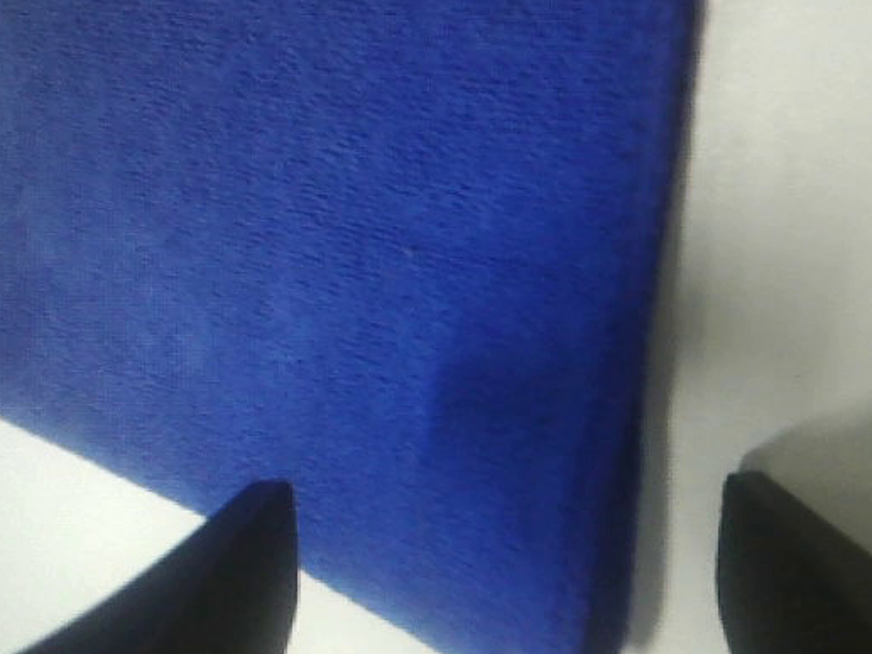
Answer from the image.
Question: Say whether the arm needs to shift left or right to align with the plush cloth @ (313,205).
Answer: Left.

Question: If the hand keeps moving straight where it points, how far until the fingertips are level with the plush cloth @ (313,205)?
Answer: Around 0.032 meters.

